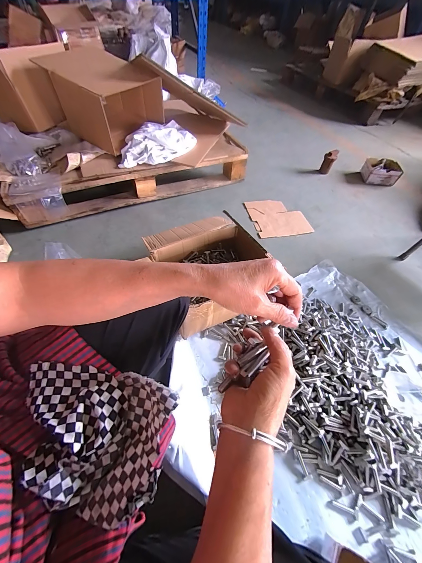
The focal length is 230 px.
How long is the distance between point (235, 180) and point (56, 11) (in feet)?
6.532

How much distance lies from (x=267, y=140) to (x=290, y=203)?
69.3 centimetres

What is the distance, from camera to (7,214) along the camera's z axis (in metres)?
0.852

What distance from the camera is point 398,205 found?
1.239 metres

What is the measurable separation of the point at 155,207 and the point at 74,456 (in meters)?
1.019

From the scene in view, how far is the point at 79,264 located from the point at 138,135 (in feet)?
3.237

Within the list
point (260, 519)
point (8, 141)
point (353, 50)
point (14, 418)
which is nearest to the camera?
point (260, 519)

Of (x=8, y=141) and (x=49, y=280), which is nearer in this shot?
(x=49, y=280)

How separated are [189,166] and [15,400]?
1011 millimetres

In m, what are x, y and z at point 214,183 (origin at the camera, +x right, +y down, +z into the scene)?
(0.015, -0.545, 1.240)

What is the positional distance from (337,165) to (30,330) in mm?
1724

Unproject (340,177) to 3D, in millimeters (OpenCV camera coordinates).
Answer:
(782, -643, 1406)

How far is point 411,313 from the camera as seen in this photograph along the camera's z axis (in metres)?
0.860

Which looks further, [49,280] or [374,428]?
[374,428]

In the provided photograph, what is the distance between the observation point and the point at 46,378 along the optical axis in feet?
0.930

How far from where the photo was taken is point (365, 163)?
140.3 centimetres

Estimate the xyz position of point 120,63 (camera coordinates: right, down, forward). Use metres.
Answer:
(-0.398, -0.954, 0.934)

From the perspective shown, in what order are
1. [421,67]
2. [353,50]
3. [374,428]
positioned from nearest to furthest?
[374,428] < [421,67] < [353,50]

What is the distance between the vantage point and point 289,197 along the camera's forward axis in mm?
1235

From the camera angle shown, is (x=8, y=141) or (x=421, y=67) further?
(x=421, y=67)

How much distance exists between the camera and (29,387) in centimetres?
27.9

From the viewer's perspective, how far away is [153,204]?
1114 mm

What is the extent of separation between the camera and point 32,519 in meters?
0.246
